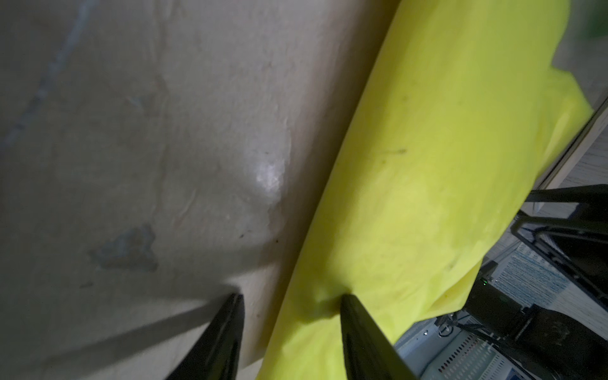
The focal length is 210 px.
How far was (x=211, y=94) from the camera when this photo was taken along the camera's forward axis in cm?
5.6

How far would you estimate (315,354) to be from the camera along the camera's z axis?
0.112m

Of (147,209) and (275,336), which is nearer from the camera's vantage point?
(147,209)

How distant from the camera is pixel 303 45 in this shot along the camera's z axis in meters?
0.062

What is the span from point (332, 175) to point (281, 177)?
2.1 cm

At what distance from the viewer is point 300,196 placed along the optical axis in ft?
0.282

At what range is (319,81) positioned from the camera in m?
0.068

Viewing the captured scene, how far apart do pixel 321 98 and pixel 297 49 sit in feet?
0.052

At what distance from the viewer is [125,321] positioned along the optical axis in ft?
0.233

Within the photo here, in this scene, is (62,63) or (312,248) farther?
(312,248)

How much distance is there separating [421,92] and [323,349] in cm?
12.2

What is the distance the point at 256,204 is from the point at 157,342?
0.063m

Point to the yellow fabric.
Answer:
(427, 148)

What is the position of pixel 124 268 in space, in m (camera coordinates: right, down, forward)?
(-0.052, 0.023, 0.064)

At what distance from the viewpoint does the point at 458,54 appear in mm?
68

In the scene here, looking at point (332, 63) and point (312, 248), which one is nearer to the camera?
point (332, 63)

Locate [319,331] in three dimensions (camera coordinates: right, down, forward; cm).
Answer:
(1.1, 6.6, 10.3)

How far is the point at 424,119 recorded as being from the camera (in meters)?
0.073
